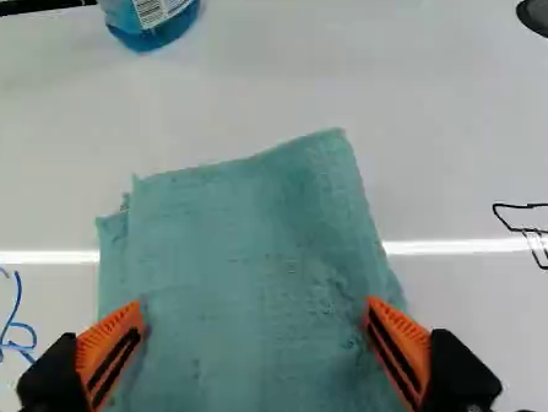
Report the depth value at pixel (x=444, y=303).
19.1 cm.

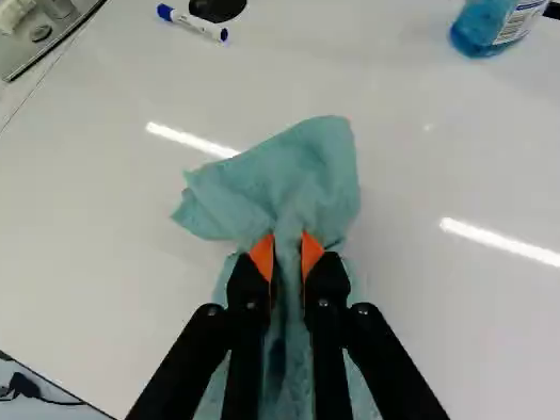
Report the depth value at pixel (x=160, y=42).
36.0 cm.

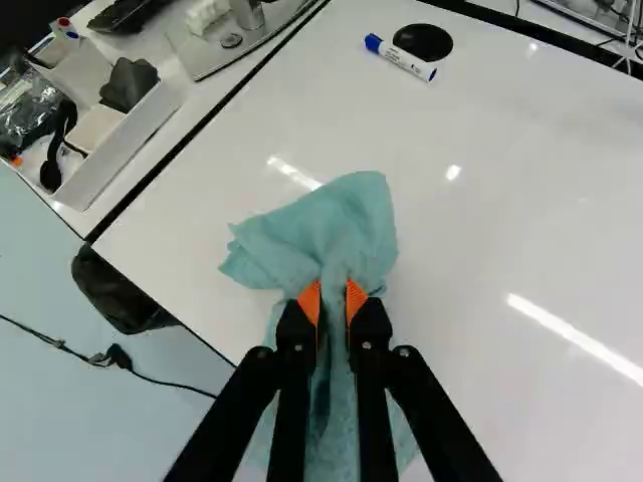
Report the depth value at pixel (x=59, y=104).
37.9 cm.

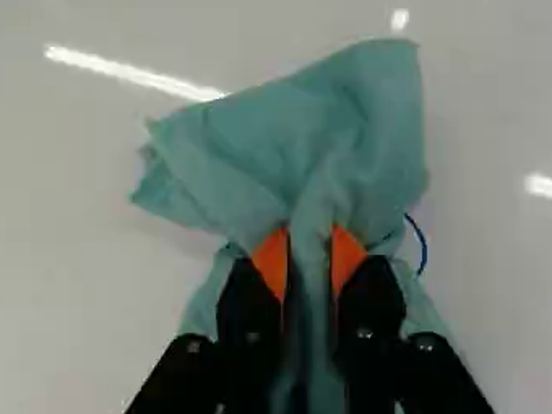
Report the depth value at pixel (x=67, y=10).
28.6 cm.

